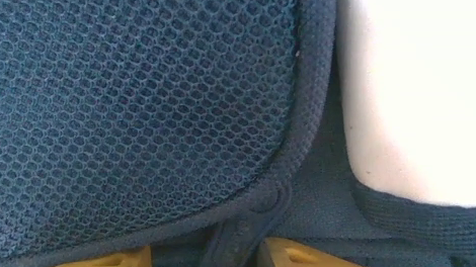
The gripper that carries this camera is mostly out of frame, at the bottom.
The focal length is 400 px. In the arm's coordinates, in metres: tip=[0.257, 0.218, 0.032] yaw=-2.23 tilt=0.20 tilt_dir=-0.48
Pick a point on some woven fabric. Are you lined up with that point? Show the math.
Woven fabric: at (89, 40)
Where the gripper would land: (206, 257)
Gap right in the image ≈ -0.018 m
Gap up in the image ≈ 0.052 m
Image right, in the arm's axes = (cos(yaw), sin(yaw)) = (cos(-2.23), sin(-2.23)) = (-0.612, -0.790)
Image up, in the arm's axes = (-sin(yaw), cos(yaw)) = (0.790, -0.612)
Move = gap right × image right + gap up × image up = -0.018 × (-0.612, -0.790) + 0.052 × (0.790, -0.612) = (0.052, -0.018) m
New position = tip + move = (0.257, 0.218) + (0.052, -0.018) = (0.309, 0.200) m
Length of the move = √(0.052² + (-0.018)²) = 0.055 m
Lined up (within 0.02 m)? 0.055 ≥ 0.02, so no
